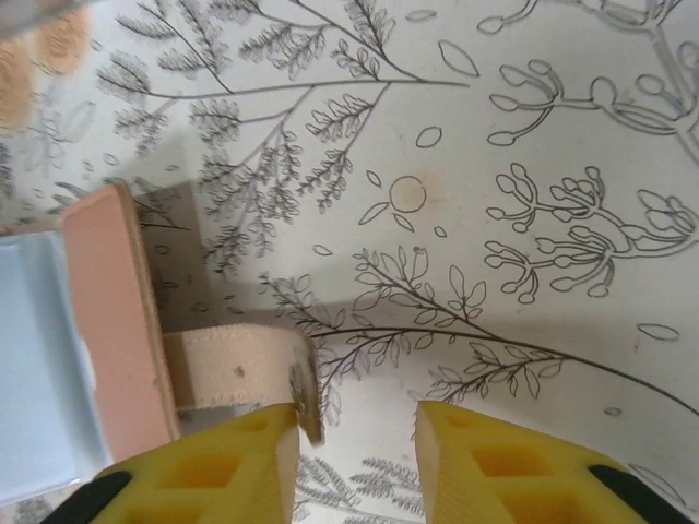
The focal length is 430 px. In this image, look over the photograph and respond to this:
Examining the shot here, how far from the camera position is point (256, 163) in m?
0.119

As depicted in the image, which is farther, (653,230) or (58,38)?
(58,38)

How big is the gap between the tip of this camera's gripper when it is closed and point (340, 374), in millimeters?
26

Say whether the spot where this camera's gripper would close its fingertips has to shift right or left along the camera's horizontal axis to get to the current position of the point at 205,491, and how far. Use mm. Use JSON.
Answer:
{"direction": "left", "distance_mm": 22}

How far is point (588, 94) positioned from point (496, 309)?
4.8cm

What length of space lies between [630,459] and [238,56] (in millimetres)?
136

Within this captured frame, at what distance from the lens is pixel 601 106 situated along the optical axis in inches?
3.21

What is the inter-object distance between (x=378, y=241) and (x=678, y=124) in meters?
0.064

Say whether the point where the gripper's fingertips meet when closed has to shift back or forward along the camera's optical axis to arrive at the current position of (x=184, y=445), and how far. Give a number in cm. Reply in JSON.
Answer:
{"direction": "back", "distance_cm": 2.1}

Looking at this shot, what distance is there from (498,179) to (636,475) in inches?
2.73

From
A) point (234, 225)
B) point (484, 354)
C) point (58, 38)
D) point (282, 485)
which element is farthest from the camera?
point (58, 38)

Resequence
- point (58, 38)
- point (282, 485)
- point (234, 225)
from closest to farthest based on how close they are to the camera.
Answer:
point (282, 485) < point (234, 225) < point (58, 38)

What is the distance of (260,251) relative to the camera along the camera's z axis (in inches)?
4.87

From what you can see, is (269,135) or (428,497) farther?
(269,135)

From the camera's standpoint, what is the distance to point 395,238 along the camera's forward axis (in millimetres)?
105

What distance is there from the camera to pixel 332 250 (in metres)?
0.113

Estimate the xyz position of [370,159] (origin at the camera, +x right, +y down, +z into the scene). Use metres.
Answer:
(0.004, -0.025, 0.104)

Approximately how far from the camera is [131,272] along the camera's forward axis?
10.9 cm

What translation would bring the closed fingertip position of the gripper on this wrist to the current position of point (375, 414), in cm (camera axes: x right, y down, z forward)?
(0.5, 0.6, 2.2)

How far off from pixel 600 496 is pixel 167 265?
5.15 inches

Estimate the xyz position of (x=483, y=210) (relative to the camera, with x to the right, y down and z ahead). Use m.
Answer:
(0.029, -0.011, 0.094)

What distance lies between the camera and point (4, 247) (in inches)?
5.56

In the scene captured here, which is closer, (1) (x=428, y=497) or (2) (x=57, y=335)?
(1) (x=428, y=497)

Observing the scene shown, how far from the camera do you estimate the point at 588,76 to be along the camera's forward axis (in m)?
0.082

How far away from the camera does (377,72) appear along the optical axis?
0.100 m

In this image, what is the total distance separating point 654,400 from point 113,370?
139mm

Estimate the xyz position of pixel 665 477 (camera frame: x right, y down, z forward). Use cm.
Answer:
(6.5, 4.5, 8.7)
